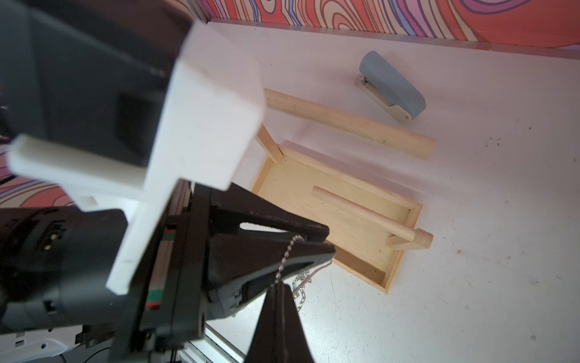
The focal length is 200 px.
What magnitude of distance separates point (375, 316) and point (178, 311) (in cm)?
38.3

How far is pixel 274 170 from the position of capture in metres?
0.476

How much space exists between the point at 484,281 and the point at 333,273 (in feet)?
0.770

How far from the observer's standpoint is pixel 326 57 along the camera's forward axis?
51.7 centimetres

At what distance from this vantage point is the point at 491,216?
34.3 cm

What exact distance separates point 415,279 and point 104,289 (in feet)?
1.380

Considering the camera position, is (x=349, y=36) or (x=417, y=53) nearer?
(x=417, y=53)

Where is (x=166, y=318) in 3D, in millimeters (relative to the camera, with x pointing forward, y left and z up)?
(75, 42, -47)

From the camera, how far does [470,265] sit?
0.334 metres

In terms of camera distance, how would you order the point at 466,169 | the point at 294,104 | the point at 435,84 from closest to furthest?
the point at 294,104, the point at 466,169, the point at 435,84

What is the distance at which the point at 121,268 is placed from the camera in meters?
0.076

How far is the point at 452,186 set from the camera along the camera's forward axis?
36.9 cm

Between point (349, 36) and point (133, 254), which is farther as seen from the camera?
point (349, 36)

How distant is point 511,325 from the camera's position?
0.303 m

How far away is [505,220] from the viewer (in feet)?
1.102

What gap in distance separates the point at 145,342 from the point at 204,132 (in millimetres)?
74

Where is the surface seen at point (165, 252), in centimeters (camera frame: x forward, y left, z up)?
(9.1, 5.1, -3.0)

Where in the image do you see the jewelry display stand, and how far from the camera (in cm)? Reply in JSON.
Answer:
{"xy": [292, 184], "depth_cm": 45.4}
